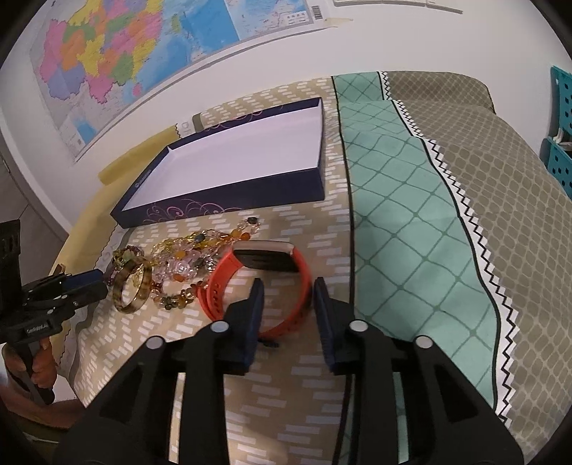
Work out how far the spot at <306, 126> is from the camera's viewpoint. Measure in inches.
11 in
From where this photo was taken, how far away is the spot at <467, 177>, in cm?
14 cm
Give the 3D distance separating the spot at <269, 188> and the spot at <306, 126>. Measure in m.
0.16 m
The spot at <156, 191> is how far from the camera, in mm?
298 mm
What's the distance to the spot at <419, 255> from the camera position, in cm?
12 cm
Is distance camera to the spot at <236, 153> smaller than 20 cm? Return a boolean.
false
